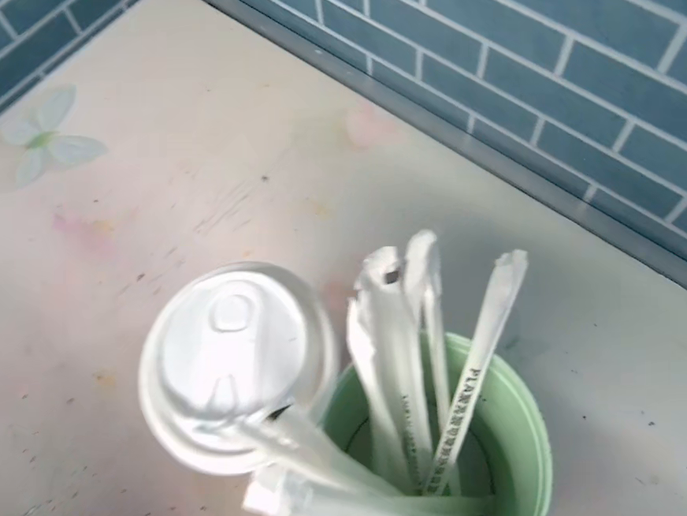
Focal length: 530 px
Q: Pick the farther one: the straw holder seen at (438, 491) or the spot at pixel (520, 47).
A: the spot at pixel (520, 47)
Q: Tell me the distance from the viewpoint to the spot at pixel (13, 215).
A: 49.7 cm
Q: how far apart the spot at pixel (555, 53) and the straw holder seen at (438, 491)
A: 30.2 cm
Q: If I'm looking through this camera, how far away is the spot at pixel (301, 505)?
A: 19.4 cm
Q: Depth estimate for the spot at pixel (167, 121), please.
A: 53.5 cm
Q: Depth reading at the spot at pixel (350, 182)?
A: 49.2 cm
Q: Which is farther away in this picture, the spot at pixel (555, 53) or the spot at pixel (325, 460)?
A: the spot at pixel (555, 53)
